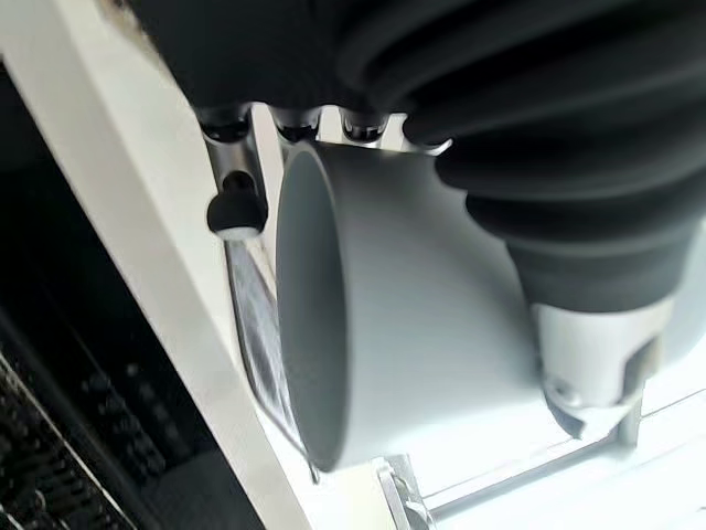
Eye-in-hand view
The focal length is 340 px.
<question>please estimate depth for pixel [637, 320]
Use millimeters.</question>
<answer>It's 67 mm away.</answer>
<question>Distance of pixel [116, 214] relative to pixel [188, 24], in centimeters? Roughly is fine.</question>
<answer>Just about 21 cm.</answer>
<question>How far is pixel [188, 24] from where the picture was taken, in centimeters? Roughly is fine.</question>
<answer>Roughly 6 cm from the viewpoint.</answer>
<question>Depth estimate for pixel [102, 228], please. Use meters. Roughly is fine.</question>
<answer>About 0.22 m from the camera.</answer>
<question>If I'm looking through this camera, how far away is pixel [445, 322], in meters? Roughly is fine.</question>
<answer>Close to 0.08 m.</answer>
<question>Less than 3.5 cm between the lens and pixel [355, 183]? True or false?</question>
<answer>false</answer>
